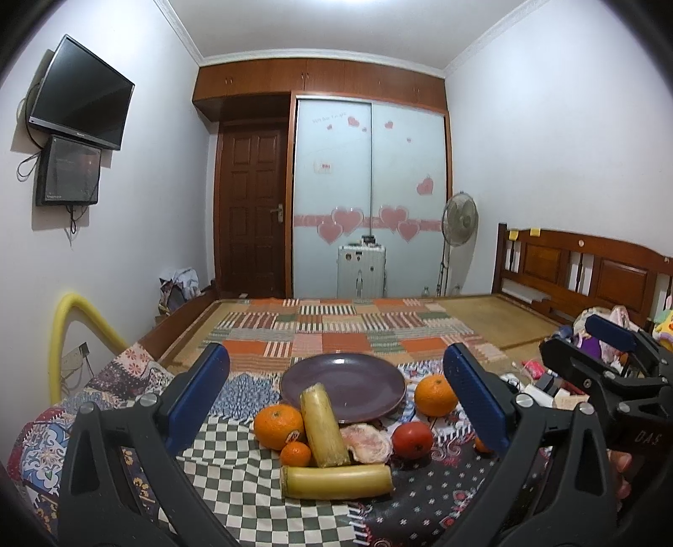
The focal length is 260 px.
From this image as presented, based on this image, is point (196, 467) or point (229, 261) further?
point (229, 261)

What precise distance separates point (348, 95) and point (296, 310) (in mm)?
1989

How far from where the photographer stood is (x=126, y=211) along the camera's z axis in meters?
1.19

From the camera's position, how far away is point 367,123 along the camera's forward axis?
6.947ft

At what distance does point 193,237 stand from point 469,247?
2644mm

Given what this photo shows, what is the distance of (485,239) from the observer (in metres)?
1.83

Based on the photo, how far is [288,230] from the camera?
218.5 centimetres

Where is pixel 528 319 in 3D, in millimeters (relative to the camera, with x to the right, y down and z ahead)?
(1077, 267, 1145)

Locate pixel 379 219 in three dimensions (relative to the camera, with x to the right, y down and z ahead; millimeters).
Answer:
(377, -468, 2289)

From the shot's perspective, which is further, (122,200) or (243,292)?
(243,292)

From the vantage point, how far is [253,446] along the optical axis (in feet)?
0.82

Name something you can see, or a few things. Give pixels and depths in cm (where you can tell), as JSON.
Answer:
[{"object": "empty purple plate", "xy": [343, 386], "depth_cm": 38.7}, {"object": "wooden headboard", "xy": [589, 274]}, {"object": "yellow foam tube", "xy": [59, 325]}, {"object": "tomato", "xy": [412, 440], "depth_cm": 22.8}, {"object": "peeled fruit", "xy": [366, 438], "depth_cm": 25.4}]

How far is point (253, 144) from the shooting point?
259.1cm

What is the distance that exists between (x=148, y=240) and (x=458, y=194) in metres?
2.36

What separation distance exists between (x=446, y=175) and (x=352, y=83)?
4.230 ft

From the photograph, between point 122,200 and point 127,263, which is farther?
point 127,263

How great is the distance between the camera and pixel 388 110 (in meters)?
2.10

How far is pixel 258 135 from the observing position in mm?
2576
